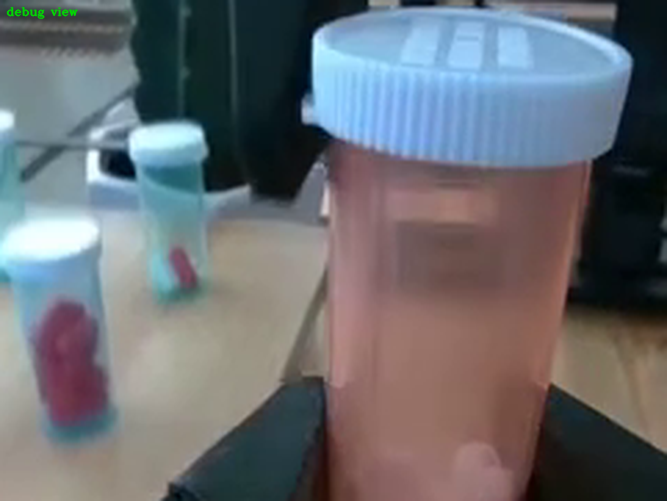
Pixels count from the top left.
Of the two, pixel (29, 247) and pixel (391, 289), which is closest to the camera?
Pixel (391, 289)
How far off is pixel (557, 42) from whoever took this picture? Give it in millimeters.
82mm
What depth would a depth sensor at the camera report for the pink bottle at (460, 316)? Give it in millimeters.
81mm
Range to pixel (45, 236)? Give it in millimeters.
250mm
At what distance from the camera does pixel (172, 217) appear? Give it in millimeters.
329mm
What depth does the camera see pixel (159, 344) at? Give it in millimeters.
308mm
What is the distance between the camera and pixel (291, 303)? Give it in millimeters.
334mm
